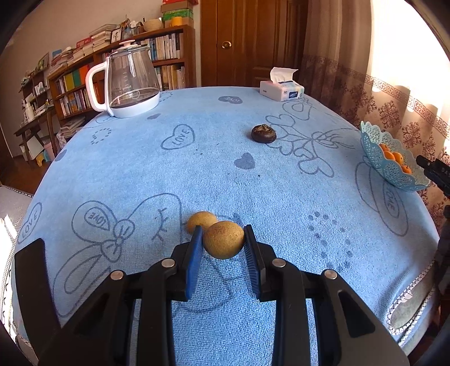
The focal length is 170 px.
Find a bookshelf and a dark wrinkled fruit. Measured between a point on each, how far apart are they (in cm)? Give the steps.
Bookshelf: pixel (186, 58), depth ≈ 93.9 cm
Dark wrinkled fruit: pixel (263, 134), depth ≈ 27.2 cm
Offset in the image plane ≈ 84.9 cm
Depth offset = 93.9 - 27.2 = 66.7 cm
Straight-line distance = sqrt(offset in the image plane^2 + depth offset^2) = sqrt(84.9^2 + 66.7^2) = 108.0 cm
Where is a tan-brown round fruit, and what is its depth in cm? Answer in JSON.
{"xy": [224, 238], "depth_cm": 10.3}
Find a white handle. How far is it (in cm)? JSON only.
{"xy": [99, 107], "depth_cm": 34.0}
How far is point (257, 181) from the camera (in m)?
0.218
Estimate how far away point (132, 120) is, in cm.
34.4
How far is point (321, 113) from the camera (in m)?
0.410
